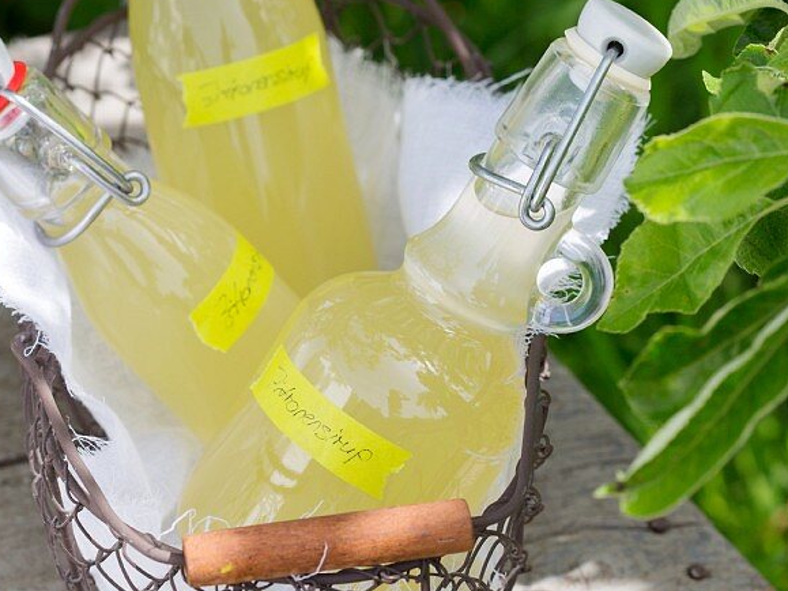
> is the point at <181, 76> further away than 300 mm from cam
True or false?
true
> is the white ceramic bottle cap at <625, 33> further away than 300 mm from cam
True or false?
true
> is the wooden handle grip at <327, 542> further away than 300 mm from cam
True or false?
true
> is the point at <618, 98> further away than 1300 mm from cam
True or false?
false
